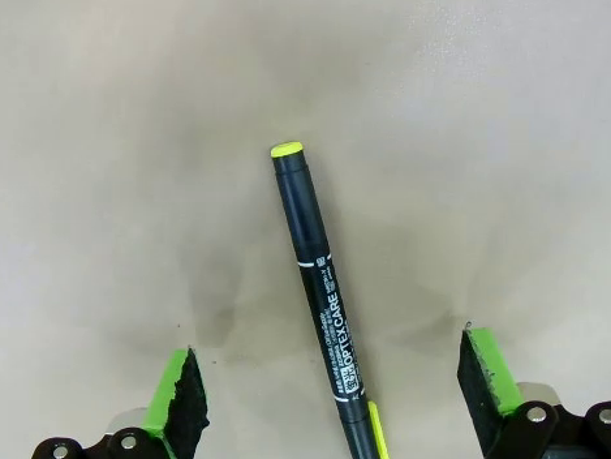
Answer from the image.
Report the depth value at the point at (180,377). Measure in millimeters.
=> 123 millimeters from the camera.
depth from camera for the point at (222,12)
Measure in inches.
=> Roughly 5.0 inches from the viewpoint.
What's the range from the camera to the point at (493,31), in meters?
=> About 0.124 meters.
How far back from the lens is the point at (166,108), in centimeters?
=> Looks like 13.7 centimeters.
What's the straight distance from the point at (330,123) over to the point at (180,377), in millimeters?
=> 85 millimeters
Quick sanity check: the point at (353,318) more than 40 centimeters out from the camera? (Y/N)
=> N
